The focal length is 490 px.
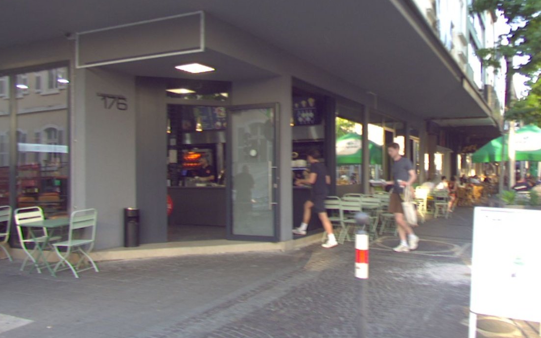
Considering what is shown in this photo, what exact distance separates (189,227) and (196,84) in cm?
365

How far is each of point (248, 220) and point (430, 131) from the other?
39.9ft

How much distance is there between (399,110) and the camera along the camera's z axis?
15107 mm

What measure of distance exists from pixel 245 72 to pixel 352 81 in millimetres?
3826

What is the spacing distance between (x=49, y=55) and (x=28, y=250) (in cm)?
301

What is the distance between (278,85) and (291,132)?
83 centimetres

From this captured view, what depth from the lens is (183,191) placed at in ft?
38.7

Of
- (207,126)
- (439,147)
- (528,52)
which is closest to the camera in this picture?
(528,52)

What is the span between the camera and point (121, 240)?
817 centimetres

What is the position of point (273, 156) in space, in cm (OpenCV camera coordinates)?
(6, -21, 850)

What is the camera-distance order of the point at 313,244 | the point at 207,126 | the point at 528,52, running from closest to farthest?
the point at 528,52, the point at 313,244, the point at 207,126

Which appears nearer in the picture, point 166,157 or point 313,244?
point 166,157

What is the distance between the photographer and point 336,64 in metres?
9.53

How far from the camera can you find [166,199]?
8.55 meters

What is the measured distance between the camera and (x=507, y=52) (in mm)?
8350

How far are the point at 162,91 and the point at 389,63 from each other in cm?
427

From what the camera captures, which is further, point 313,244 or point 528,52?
point 313,244

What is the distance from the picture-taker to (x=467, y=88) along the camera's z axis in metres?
11.5

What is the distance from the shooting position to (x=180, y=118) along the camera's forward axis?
12.2m

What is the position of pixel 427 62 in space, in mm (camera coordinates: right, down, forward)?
(3004, -1982, 9146)

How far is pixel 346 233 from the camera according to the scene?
31.2ft

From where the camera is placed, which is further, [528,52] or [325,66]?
[325,66]

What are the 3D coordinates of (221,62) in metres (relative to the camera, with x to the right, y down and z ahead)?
(-0.74, -1.58, 7.54)
